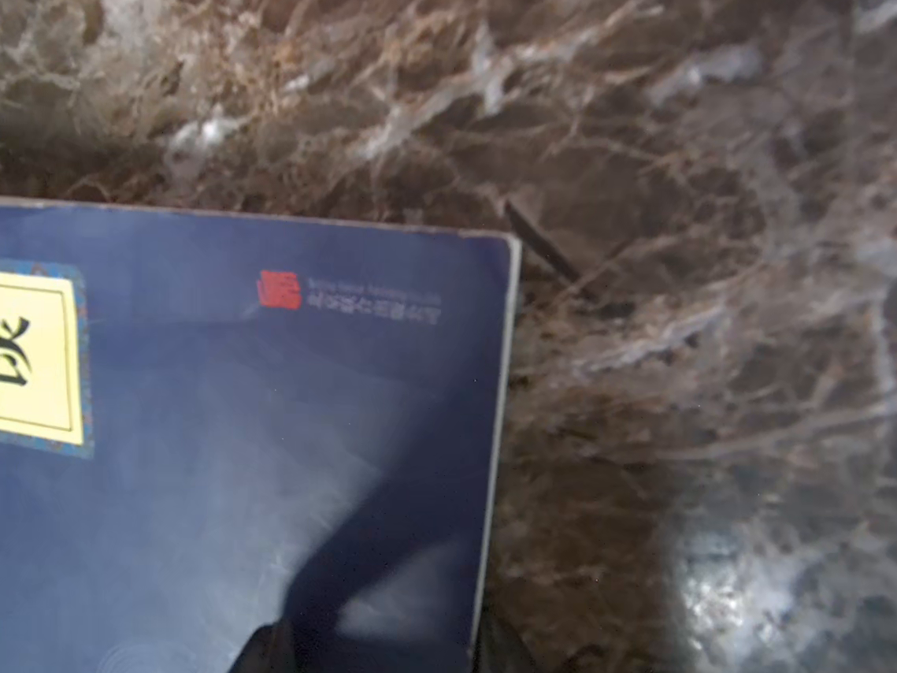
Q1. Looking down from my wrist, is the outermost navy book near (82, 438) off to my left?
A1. Yes.

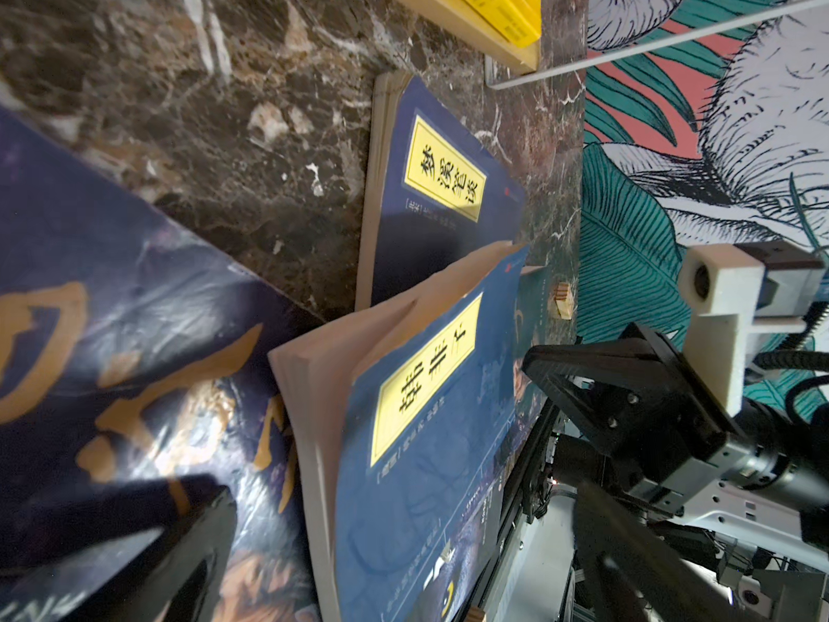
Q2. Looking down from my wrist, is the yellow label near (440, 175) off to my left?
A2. No.

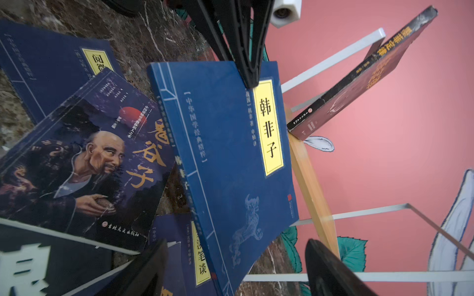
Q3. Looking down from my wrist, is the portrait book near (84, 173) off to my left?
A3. Yes.

